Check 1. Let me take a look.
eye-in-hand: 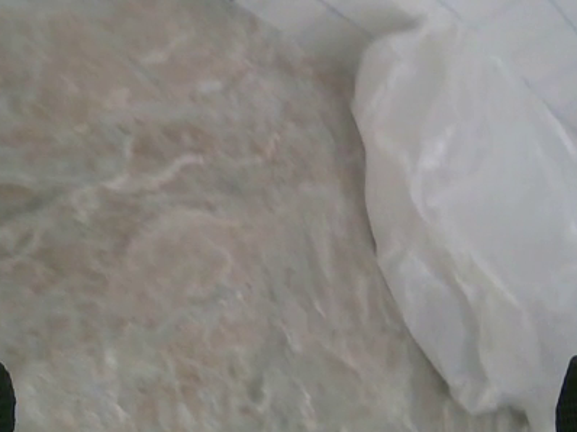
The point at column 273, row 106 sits 49.5 centimeters from the camera.
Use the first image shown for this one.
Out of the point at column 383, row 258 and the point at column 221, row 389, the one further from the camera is the point at column 383, row 258.
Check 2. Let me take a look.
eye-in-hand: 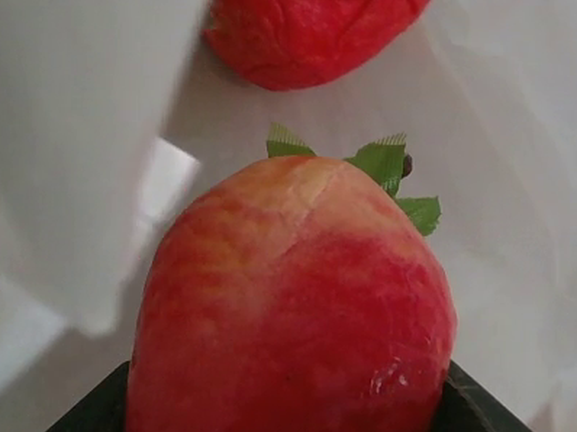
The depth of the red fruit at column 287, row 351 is 7.4 centimeters.
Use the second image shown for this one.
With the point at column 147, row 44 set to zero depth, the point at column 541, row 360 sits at 8.8 centimeters.
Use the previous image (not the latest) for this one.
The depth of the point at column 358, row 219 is 51.0 centimeters.
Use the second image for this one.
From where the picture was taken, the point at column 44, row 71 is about 12.9 centimeters away.
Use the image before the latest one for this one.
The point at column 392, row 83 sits 50.3 centimeters from the camera.
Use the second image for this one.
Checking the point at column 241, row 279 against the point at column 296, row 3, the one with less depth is the point at column 241, row 279.
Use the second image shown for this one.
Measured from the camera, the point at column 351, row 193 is 8.5 centimeters away.
